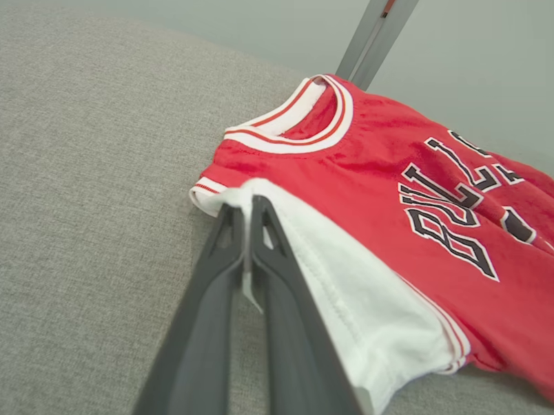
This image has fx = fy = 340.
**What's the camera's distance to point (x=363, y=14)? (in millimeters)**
About 629 millimeters from the camera.

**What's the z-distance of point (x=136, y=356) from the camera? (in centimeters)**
It's 14.6 centimeters away.

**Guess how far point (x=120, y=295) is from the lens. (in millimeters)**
That's 158 millimeters.

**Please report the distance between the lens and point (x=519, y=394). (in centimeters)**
Somewhere near 20.2 centimeters.

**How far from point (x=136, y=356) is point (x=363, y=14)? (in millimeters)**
Approximately 685 millimeters.

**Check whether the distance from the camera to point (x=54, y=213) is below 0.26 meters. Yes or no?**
yes

